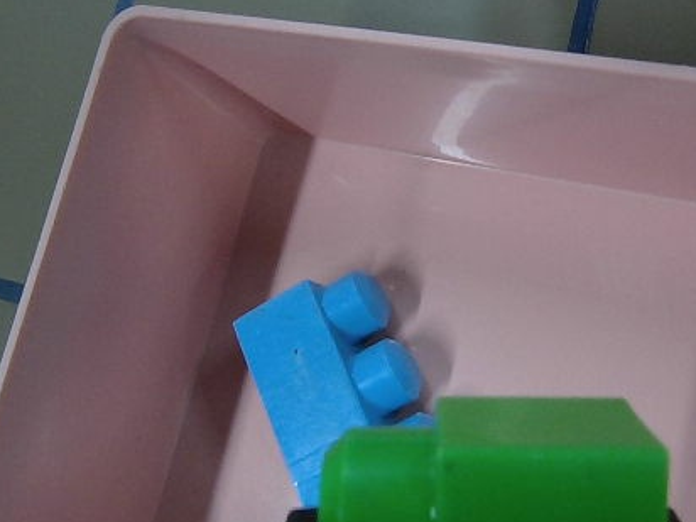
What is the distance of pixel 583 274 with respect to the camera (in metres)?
0.307

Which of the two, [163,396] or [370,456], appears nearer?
[370,456]

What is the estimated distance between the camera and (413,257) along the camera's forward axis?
33.7cm

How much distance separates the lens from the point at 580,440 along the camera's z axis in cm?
13.0

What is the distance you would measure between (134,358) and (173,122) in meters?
0.099

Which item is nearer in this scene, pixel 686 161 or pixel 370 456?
pixel 370 456

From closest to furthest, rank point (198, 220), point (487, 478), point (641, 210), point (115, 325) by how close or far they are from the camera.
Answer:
point (487, 478) < point (641, 210) < point (115, 325) < point (198, 220)

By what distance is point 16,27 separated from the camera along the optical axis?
46.0cm

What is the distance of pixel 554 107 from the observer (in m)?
0.249

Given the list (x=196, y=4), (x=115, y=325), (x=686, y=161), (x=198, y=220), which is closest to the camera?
(x=686, y=161)

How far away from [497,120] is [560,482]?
0.174 metres

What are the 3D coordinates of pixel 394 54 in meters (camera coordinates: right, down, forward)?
(0.015, -0.065, 0.249)

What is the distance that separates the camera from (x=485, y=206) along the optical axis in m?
0.328

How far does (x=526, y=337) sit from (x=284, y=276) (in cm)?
11.4

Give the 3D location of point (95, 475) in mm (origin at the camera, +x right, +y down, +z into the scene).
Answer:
(-102, 87, 329)

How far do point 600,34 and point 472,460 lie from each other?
0.248 metres

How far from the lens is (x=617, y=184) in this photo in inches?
11.89

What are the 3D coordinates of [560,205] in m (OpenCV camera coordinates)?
(0.087, -0.023, 0.315)

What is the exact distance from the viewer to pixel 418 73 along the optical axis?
0.258 m

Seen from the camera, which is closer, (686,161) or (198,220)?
(686,161)

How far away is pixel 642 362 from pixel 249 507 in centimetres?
17.7

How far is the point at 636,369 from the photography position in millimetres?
292
